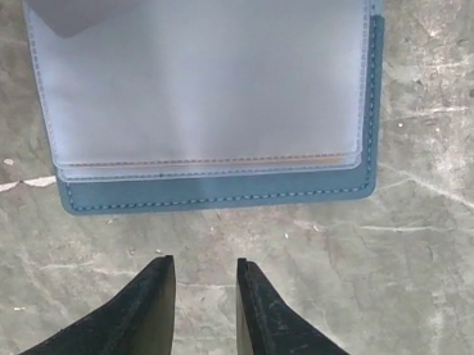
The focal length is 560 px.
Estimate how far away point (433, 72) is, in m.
0.172
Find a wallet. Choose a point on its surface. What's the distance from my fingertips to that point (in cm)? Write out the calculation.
Where the fingertips would meet: pixel (204, 272), depth: about 14.9 cm
Wallet: pixel (211, 94), depth: about 16.8 cm
Ahead = object depth - fingertip depth = 16.8 - 14.9 = 1.9 cm
Right of the fingertips: about 0.1 cm
Down from the fingertips: about -5.2 cm
Total distance = sqrt(ahead^2 + right^2 + down^2) = sqrt(1.9^2 + 0.1^2 + (-5.2)^2) = 5.5 cm
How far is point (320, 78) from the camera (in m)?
0.161
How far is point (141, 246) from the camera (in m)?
0.199
